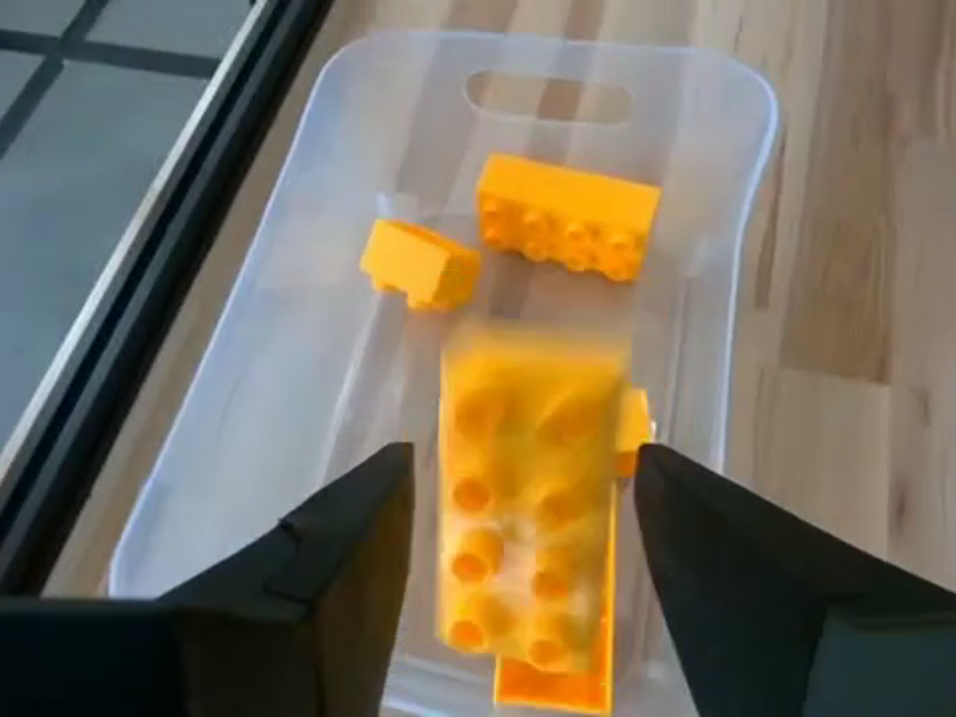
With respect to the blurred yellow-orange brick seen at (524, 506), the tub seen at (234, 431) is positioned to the left in the frame.
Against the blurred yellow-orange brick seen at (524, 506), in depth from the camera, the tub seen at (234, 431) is farther.
